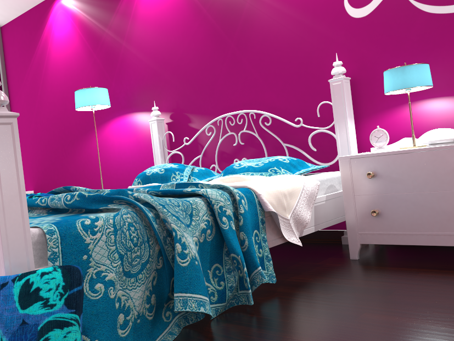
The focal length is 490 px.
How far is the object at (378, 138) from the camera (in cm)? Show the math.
Edges: (385, 130), (373, 145)
Real size ≈ 10.9 cm
Size in the image = √((385 - 373)² + (145 - 130)²) = 19 px
Distance from the camera = focal length · real size / size in the image = 490 · 10.9 / 19 = 281.1 cm
